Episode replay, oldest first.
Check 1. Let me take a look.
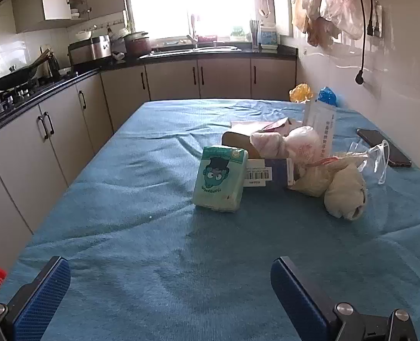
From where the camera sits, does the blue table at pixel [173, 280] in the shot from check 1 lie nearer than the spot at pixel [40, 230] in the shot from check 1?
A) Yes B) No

A

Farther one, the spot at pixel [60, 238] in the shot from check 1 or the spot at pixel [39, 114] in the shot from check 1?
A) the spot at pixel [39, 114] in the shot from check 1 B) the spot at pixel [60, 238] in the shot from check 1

A

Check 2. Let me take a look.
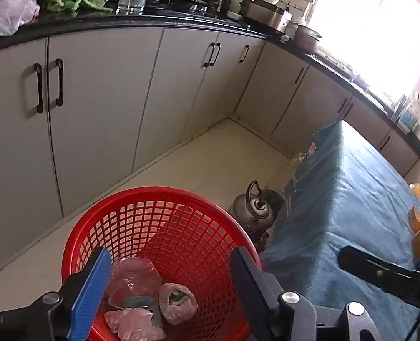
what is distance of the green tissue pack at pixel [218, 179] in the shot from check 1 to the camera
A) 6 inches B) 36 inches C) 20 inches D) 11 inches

D

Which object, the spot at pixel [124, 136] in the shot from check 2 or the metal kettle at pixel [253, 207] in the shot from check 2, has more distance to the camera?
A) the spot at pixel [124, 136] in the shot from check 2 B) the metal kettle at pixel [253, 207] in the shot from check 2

B

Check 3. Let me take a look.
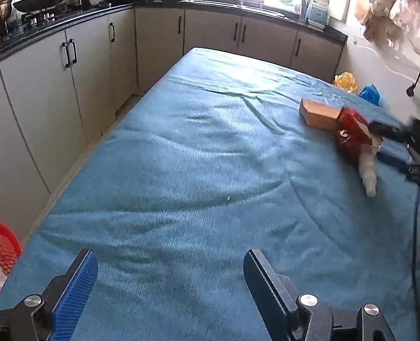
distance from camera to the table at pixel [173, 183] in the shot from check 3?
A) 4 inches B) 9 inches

B

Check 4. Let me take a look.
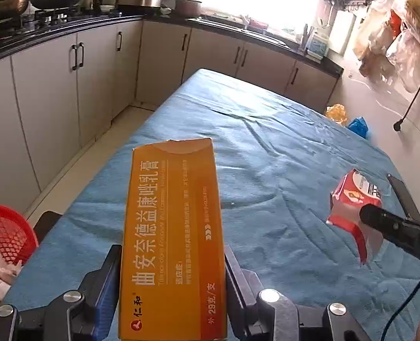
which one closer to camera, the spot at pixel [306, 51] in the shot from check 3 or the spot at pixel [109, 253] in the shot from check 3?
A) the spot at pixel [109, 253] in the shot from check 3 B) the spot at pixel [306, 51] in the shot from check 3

A

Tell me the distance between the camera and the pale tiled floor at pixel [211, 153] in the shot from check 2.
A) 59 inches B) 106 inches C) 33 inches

A

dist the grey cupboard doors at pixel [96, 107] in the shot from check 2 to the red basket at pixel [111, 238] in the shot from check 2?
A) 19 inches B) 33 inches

A

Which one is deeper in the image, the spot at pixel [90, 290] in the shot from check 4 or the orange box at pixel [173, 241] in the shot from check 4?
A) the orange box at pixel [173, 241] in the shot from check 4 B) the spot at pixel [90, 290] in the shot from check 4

A

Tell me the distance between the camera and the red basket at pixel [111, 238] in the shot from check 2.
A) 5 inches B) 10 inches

B

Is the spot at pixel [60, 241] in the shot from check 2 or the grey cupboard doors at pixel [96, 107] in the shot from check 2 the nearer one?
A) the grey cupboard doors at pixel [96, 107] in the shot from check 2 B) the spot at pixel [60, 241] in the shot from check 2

A

